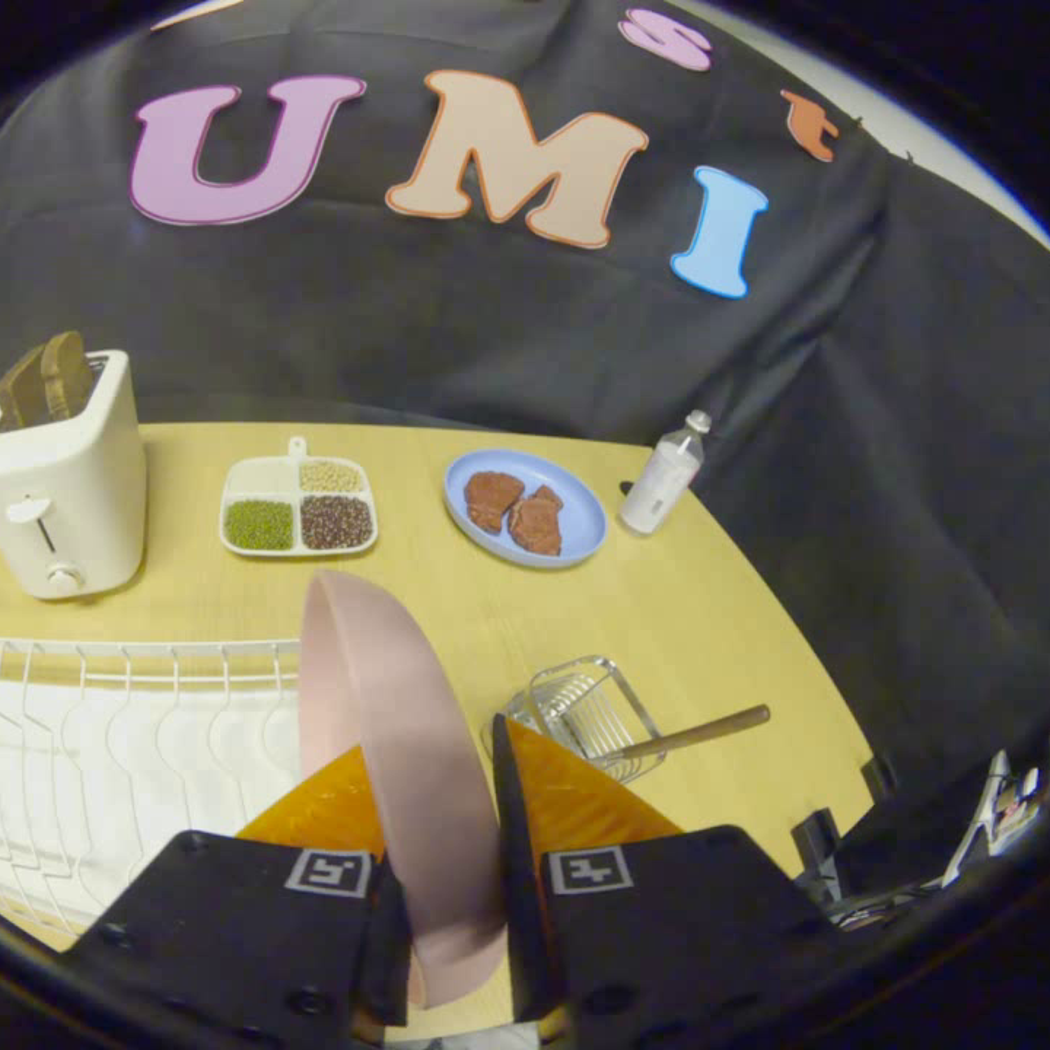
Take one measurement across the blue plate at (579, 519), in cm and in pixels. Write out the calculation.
Physical size ≈ 22.0 cm
Edges: (448, 471), (598, 546)
Size in pixels = √((598 - 448)² + (546 - 471)²) = 168 px
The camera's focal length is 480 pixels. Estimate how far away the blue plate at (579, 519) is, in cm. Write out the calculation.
Depth = focal length × physical size / size in pixels = 480 × 22.0 / 168 = 62.9 cm
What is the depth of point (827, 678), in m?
0.493
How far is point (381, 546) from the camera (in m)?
0.493
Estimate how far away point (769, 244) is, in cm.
64.4
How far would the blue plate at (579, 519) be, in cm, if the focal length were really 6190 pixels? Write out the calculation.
Depth = focal length × physical size / size in pixels = 6190 × 22.0 / 168 = 810.6 cm
